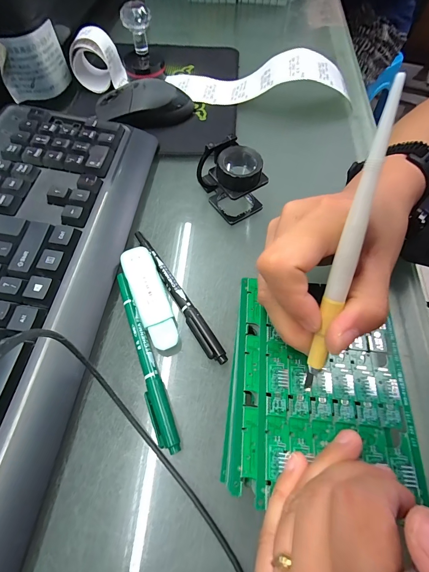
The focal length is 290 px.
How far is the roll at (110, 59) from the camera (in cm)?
37.4
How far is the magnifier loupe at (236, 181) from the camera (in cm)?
26.5
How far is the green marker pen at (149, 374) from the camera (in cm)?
21.1
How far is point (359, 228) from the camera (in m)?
0.131
